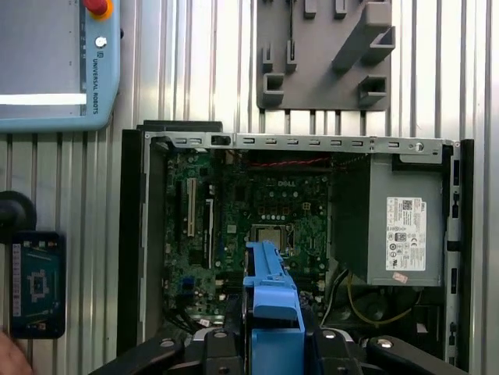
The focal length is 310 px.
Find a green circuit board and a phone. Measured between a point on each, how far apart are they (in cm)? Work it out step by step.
Green circuit board: at (224, 205), depth: about 46.5 cm
Phone: at (39, 251), depth: about 46.8 cm
Offset across the image: about 29.3 cm
Depth offset = 46.8 - 46.5 = 0.3 cm
Straight-line distance = sqrt(offset across the image^2 + depth offset^2) = sqrt(29.3^2 + 0.3^2) = 29.3 cm
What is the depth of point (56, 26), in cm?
44.9
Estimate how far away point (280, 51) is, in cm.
47.3
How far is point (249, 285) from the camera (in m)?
0.150
